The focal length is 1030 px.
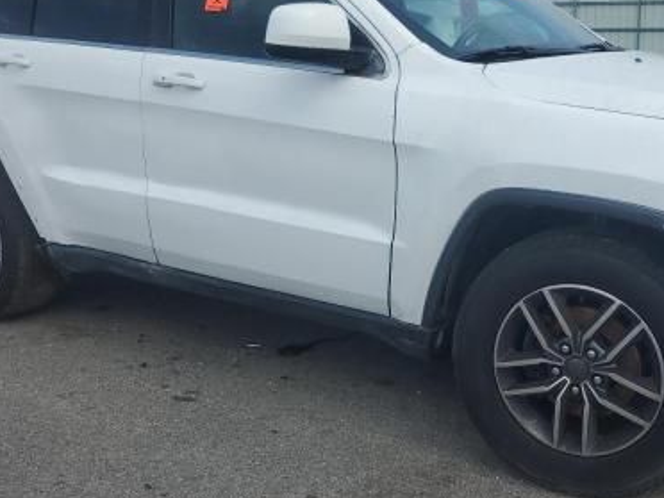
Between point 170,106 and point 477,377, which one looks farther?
point 170,106

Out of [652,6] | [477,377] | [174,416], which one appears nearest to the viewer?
[477,377]

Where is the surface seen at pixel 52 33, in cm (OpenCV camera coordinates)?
(-124, -96, 469)

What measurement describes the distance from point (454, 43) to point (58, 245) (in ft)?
6.96

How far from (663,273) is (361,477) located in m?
1.25

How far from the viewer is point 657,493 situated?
333 cm

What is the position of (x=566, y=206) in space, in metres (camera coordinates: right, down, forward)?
(0.72, -0.13, 3.11)

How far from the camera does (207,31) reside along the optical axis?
13.4 feet

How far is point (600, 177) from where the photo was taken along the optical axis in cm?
302

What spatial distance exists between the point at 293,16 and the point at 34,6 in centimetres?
190

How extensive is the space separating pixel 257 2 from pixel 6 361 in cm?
202

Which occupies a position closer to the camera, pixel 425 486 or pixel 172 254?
pixel 425 486

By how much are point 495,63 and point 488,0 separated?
30.5 inches

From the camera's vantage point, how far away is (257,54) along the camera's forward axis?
3.92 meters

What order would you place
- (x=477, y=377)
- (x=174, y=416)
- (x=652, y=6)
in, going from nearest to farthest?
1. (x=477, y=377)
2. (x=174, y=416)
3. (x=652, y=6)

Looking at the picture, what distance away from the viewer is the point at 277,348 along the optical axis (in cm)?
481

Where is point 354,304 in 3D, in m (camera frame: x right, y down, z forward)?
(0.08, 0.20, 3.72)

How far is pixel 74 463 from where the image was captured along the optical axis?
3.72 m

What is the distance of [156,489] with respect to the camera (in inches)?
138

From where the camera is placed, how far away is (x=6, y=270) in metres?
5.02

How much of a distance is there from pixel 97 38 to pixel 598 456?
272 cm

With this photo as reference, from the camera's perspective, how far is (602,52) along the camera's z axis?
13.4ft
